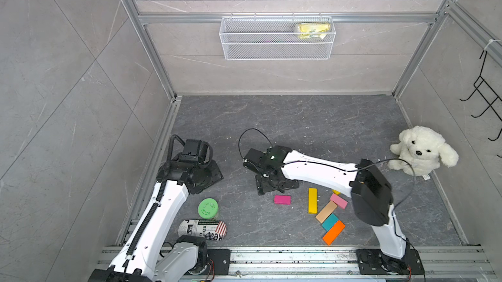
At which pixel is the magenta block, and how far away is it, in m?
(282, 200), 0.874 m
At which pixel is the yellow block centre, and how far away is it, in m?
(312, 196), 0.878 m
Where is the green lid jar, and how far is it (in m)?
(208, 207), 0.820 m
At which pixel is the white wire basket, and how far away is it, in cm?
(294, 39), 90.8 cm
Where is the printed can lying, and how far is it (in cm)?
(215, 230), 78.2 cm
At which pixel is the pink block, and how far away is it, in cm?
(336, 199), 87.5 cm
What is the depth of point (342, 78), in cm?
120.3
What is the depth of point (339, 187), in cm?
51.4
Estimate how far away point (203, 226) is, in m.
0.787
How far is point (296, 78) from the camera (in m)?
1.201
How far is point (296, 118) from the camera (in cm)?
113.5
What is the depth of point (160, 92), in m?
1.179
